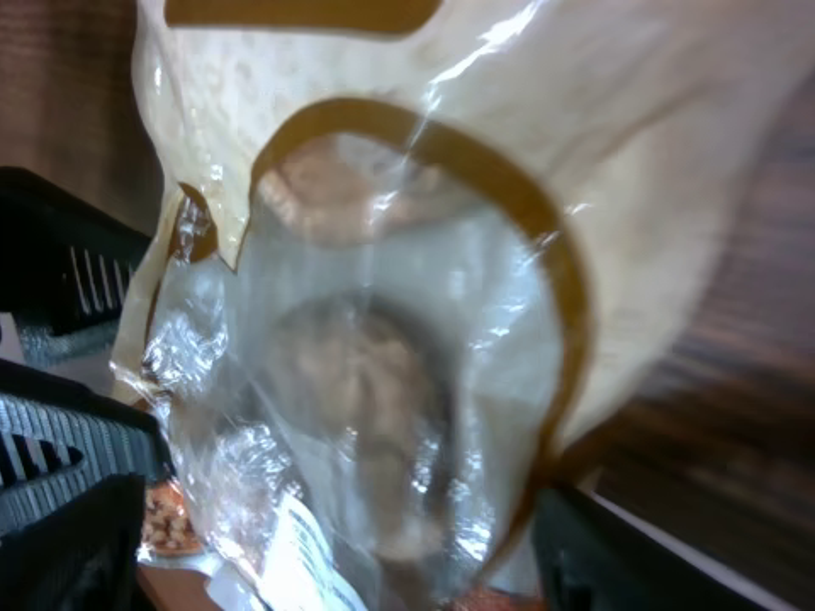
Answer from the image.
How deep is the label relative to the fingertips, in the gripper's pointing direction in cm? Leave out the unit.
1.4

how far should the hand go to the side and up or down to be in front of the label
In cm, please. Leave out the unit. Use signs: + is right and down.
(-0.9, +3.9)

